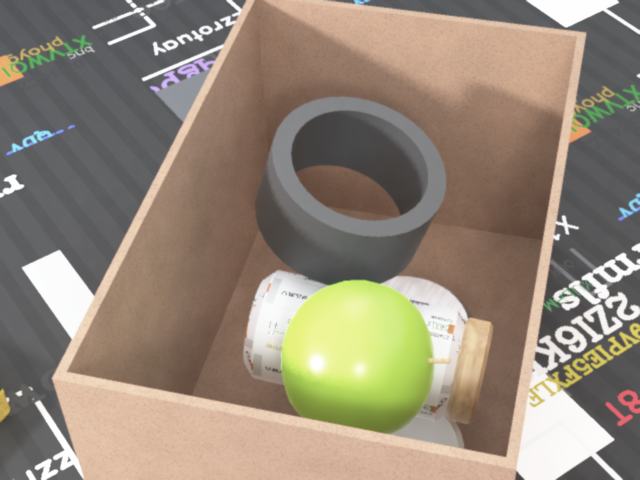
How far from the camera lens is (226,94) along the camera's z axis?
26.39 inches

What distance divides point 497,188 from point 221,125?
0.20 metres

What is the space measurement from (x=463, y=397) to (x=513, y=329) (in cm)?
13.5

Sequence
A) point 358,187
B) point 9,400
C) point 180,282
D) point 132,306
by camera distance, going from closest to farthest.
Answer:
point 132,306, point 180,282, point 9,400, point 358,187

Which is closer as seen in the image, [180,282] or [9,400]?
[180,282]

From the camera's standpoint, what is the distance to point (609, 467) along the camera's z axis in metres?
0.66

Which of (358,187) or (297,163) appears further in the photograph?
(358,187)

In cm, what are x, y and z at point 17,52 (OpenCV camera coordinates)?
(-24.7, -15.3, 95.0)

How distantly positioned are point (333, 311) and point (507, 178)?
0.819ft

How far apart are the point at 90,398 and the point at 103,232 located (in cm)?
31.1

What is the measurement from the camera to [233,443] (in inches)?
19.76

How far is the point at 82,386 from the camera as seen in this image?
0.50 meters

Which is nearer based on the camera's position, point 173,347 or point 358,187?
point 173,347

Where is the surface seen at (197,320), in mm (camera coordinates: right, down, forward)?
(-72, 48, 686)

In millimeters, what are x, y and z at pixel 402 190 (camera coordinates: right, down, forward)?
(47, -28, 665)

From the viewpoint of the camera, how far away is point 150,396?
19.41 inches

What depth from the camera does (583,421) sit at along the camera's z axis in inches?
26.88

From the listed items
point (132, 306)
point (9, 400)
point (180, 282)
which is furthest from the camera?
point (9, 400)

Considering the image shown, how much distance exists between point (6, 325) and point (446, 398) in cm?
30.2

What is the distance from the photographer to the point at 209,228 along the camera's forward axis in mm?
680

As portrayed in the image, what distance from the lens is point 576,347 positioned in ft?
2.37

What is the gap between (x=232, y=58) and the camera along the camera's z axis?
671 mm

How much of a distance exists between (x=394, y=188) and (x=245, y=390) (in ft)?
0.50
